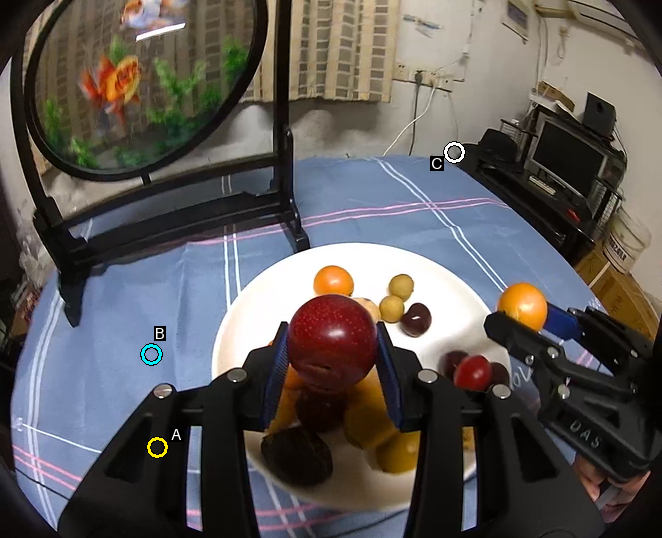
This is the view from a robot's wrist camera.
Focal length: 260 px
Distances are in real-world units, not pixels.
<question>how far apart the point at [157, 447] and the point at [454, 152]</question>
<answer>Around 140.3cm, point to point.</answer>
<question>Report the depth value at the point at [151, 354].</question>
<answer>Somewhere near 18.9cm.</answer>
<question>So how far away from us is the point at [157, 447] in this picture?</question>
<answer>The camera is 4.0cm from the point at [157, 447].</answer>
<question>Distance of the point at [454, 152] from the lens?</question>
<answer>Roughly 110.7cm from the viewpoint.</answer>
